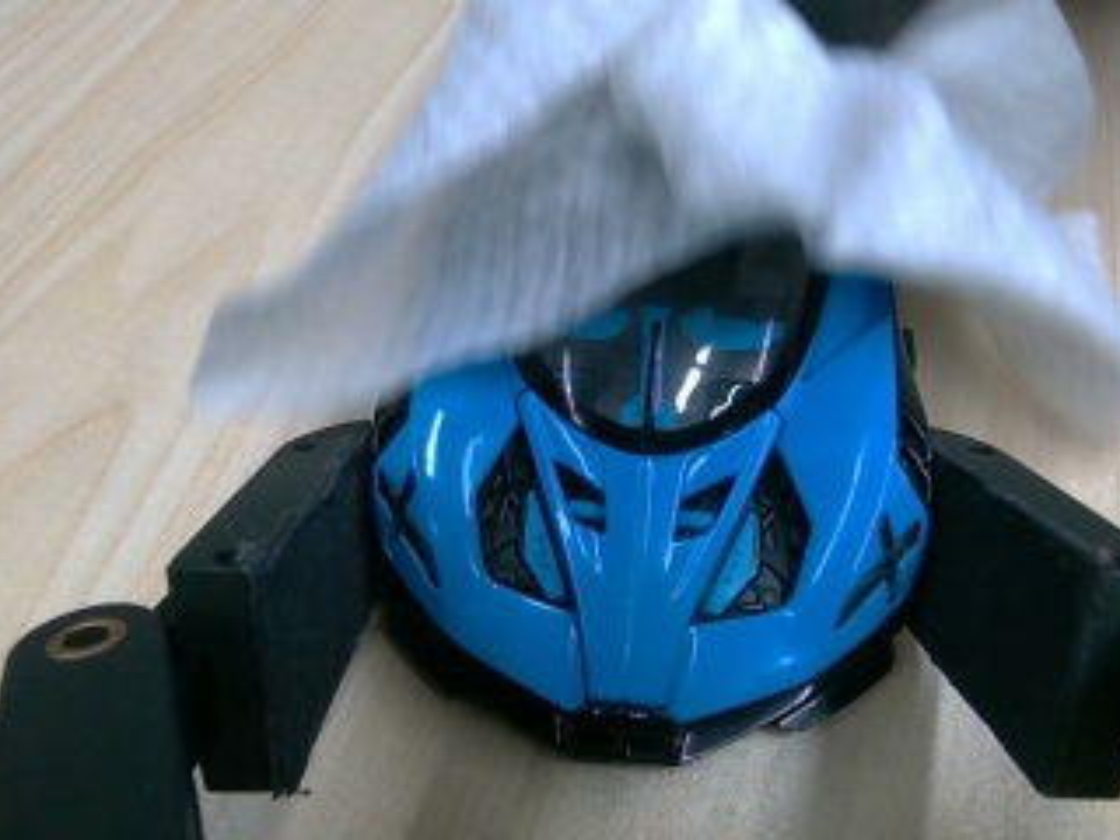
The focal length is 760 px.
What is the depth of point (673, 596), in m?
0.08
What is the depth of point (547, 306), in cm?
8.6
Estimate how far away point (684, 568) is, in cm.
7.8
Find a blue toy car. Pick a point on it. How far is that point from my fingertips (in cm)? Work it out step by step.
Where the fingertips would meet: pixel (628, 470), depth ≈ 11.4 cm
Blue toy car: pixel (652, 481), depth ≈ 8.1 cm
Ahead = object depth - fingertip depth = 8.1 - 11.4 = -3.3 cm
Right of the fingertips ≈ 0.0 cm
Down from the fingertips ≈ -0.1 cm
Distance = √(ahead² + right² + down²) = √((-3.3)² + 0.0² + (-0.1)²) = 3.3 cm
